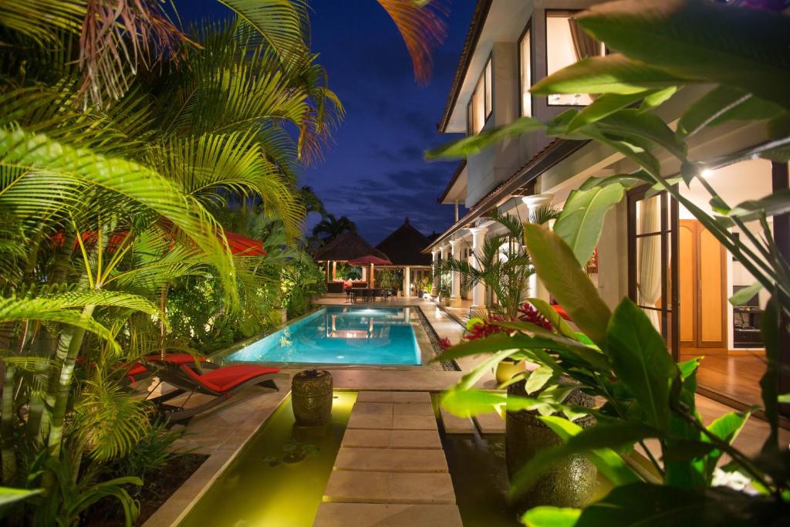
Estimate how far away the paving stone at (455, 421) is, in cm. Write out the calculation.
Edges: (441, 419), (474, 431)
Real size: about 36.2 cm
Size in pixels = sqrt((474 - 441)^2 + (431 - 419)^2) = 35 px
Focal length: about 390 px
Distance from the camera = focal length * real size / size in pixels = 390 * 36.2 / 35 = 403.4 cm
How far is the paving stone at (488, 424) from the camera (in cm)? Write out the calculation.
Edges: (477, 422), (505, 422)
Real size: about 28.5 cm
Size in pixels = 505 - 477 = 28 px
Distance from the camera = focal length * real size / size in pixels = 390 * 28.5 / 28 = 397.0 cm
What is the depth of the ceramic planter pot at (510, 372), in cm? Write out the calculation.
Edges: (496, 381), (525, 363)
Real size: about 41.4 cm
Size in pixels = sqrt((525 - 496)^2 + (381 - 363)^2) = 34 px
Distance from the camera = focal length * real size / size in pixels = 390 * 41.4 / 34 = 474.9 cm
